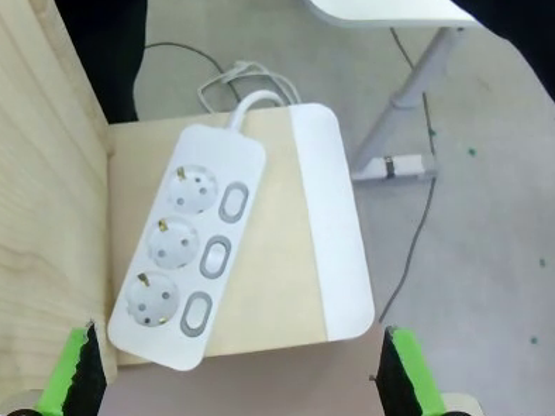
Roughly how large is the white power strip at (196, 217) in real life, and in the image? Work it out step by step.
True size ≈ 17.6 cm
Edges: (149, 359), (226, 129)
Size in pixels = √((226 − 149)² + (359 − 129)²) = 243 px
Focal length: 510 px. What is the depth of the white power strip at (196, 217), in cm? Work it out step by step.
Depth = focal length × true size ÷ size in pixels = 510 × 17.6 ÷ 243 = 36.9 cm
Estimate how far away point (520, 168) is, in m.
1.441
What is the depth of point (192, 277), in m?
0.350
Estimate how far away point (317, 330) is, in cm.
37.7
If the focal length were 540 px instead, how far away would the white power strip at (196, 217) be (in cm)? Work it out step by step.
Depth = focal length × true size ÷ size in pixels = 540 × 17.6 ÷ 243 = 39.1 cm
